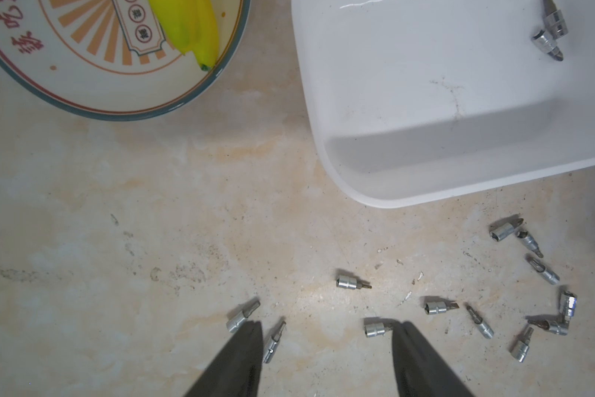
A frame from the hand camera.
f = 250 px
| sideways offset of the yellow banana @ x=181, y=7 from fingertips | 0.077 meters left |
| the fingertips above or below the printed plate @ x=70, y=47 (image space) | below |
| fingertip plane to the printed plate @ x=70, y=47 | 0.152 meters |
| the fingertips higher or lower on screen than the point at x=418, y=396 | higher |
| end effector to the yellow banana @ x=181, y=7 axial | 0.106 meters |
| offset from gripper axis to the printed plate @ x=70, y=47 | 0.189 meters left / 0.088 meters up |
